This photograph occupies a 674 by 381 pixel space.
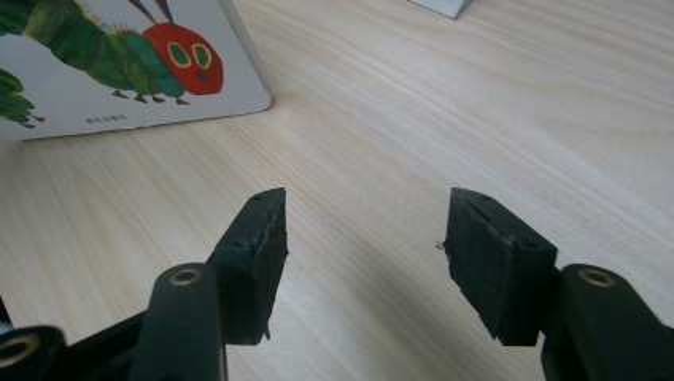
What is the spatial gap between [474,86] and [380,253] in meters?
0.094

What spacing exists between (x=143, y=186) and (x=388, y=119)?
0.451ft

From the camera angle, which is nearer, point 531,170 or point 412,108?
point 531,170

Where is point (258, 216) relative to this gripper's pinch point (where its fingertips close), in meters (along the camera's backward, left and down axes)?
(0.027, 0.028, 0.000)

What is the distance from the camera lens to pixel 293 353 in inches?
5.50

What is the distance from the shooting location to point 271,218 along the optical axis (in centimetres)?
8.7

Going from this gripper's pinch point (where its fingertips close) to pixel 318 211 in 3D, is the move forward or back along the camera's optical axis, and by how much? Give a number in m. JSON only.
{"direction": "forward", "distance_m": 0.049}

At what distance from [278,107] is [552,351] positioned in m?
0.164

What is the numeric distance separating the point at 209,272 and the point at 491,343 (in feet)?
0.354

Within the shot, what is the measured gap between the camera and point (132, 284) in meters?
0.168

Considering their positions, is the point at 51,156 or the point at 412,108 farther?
the point at 51,156

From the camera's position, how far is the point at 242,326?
0.076 metres

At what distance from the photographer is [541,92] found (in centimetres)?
16.0

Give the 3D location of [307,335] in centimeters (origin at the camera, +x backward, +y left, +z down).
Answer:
(-14.1, 1.2, 6.0)

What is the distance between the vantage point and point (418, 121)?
0.551 feet

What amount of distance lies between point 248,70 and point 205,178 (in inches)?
2.38

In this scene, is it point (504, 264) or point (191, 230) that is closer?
point (504, 264)

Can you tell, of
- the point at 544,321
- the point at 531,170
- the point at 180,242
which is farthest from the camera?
the point at 180,242

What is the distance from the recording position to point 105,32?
0.149m

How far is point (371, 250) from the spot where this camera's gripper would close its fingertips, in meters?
0.042

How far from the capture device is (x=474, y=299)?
84 mm

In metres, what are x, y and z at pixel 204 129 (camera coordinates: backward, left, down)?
(-0.196, 0.075, -0.035)

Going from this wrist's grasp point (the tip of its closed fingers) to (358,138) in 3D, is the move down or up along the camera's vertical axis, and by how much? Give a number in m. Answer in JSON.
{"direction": "up", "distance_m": 0.032}

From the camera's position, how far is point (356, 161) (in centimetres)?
16.7

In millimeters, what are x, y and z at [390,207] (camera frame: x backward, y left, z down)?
(-154, -24, 8)

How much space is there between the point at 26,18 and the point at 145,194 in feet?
0.295

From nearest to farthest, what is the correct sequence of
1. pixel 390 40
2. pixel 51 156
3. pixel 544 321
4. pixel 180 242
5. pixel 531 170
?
pixel 544 321 → pixel 531 170 → pixel 180 242 → pixel 390 40 → pixel 51 156
